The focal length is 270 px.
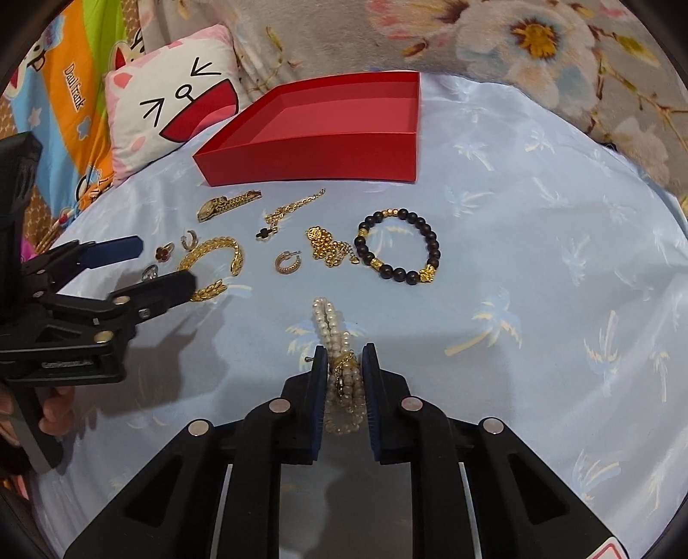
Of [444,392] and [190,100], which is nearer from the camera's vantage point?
[444,392]

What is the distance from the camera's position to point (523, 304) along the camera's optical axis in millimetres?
137

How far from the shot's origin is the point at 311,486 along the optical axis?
9.5 centimetres

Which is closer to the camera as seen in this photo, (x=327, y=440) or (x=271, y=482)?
(x=271, y=482)

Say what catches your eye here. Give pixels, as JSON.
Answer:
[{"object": "bangle", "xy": [215, 267]}, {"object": "pearl bracelet", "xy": [333, 331]}]

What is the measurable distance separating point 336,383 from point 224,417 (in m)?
0.064

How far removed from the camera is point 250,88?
1.666 ft

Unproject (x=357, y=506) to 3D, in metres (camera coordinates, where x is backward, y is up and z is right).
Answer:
(-0.088, -0.095, 0.005)

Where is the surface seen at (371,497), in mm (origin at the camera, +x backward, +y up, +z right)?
(-90, -91, 11)

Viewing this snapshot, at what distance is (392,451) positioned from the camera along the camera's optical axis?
0.064 metres

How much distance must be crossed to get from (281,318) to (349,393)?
0.062 m

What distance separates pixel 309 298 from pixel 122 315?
0.349 ft

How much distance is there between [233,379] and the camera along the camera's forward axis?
13.2cm

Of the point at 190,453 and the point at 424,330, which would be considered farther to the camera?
the point at 424,330

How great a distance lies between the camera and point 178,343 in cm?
14.9

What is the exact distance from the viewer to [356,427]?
0.364 ft

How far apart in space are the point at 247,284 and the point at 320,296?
5.4 cm

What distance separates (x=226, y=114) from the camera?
44.0 cm
